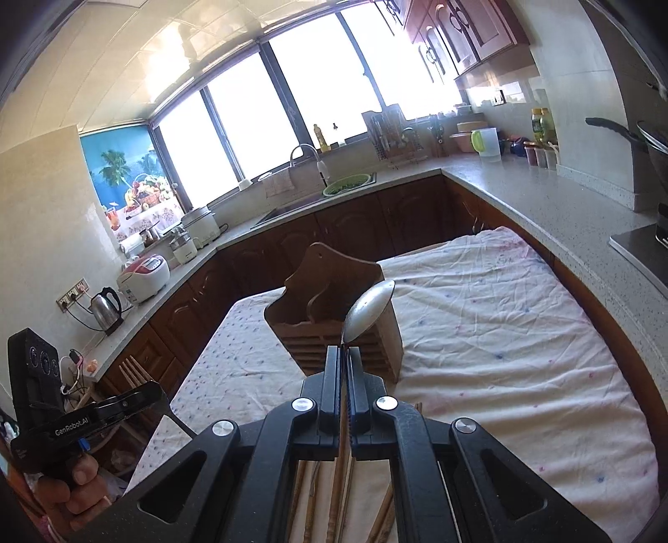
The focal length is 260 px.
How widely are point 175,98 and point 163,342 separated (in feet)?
7.16

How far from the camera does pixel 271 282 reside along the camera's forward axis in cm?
161.4

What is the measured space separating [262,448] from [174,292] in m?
1.38

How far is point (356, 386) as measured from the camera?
0.296 ft

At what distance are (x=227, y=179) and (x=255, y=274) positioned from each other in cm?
106.9

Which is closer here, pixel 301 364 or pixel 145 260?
pixel 301 364

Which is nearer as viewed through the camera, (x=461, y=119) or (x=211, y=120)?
(x=461, y=119)

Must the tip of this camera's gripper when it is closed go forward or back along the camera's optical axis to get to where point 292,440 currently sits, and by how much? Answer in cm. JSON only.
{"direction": "back", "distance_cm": 6.4}

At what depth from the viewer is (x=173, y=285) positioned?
116.2cm

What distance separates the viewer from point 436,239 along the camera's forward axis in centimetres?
131.6

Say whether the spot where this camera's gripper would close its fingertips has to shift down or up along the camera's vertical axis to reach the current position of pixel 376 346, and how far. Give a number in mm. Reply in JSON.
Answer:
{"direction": "down", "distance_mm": 31}

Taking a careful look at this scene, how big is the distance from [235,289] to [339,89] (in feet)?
5.46

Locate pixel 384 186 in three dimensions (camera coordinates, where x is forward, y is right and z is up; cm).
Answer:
(121.4, 22.8, 50.7)

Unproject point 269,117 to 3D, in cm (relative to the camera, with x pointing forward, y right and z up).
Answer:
(169.5, -56.8, 137.1)

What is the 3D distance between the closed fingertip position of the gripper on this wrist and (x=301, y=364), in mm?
246

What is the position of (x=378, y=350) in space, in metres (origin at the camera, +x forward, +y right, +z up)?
(0.290, 0.046, -0.073)

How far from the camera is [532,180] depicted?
0.59 m

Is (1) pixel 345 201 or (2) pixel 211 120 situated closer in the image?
(1) pixel 345 201

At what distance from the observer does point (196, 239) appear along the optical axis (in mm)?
1676

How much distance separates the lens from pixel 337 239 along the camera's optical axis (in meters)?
1.41

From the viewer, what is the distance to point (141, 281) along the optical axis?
1053 mm

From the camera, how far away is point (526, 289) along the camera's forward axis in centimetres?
34.4

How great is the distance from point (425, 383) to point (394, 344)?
0.214 ft

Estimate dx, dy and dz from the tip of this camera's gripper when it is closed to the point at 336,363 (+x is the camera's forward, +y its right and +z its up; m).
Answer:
(-0.022, -0.002, 0.004)

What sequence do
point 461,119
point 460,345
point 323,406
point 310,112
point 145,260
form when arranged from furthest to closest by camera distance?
1. point 310,112
2. point 461,119
3. point 145,260
4. point 460,345
5. point 323,406

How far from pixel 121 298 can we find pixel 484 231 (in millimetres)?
1868

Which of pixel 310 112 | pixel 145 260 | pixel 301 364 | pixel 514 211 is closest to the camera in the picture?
pixel 301 364
